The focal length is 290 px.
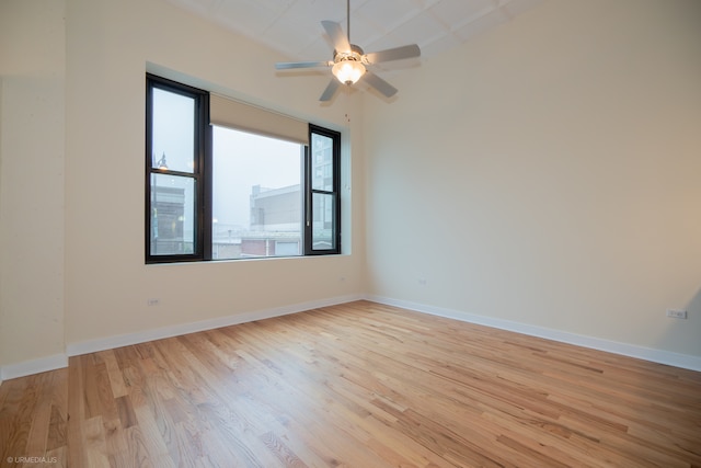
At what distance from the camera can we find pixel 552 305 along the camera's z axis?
10.7ft

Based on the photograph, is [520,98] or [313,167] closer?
[520,98]

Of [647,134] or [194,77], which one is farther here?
[194,77]

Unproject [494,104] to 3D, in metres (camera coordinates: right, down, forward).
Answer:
(1.83, -1.64, 3.68)

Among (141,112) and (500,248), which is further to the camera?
(500,248)

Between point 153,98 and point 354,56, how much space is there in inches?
99.2

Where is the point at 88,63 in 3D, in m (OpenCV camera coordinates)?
(-2.52, -1.64, 2.78)

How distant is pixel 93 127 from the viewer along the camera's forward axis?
2.82m

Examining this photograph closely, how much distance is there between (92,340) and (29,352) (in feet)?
1.53

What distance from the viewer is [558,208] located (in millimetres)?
3217

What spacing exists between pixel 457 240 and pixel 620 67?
7.85 feet

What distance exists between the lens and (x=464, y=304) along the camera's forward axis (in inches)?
155

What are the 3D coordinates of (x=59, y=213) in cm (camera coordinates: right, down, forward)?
(-249, -18, 247)

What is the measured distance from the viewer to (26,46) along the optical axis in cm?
236

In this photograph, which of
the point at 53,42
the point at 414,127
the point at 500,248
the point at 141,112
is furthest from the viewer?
the point at 414,127

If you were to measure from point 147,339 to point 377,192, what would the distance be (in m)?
3.77

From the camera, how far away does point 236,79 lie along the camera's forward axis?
3729 millimetres

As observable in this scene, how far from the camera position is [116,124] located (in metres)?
2.94

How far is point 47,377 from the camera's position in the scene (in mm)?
2285

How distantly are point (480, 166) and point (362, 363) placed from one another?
287 cm

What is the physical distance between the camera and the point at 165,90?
3.47 metres

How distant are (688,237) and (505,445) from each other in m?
2.59

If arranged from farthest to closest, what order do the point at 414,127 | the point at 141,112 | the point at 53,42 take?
1. the point at 414,127
2. the point at 141,112
3. the point at 53,42
